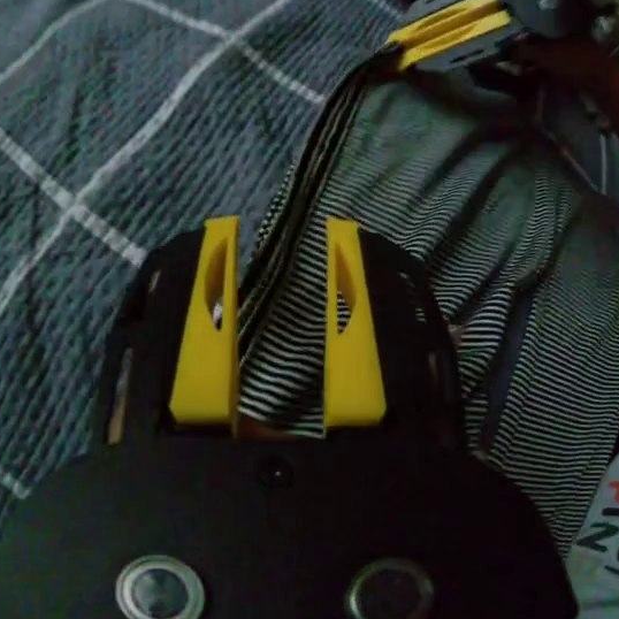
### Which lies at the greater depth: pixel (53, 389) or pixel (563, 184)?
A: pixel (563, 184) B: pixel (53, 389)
A

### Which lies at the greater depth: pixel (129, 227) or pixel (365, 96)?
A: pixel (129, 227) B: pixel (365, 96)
B

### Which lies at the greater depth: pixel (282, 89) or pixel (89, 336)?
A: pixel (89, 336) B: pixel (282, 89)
B

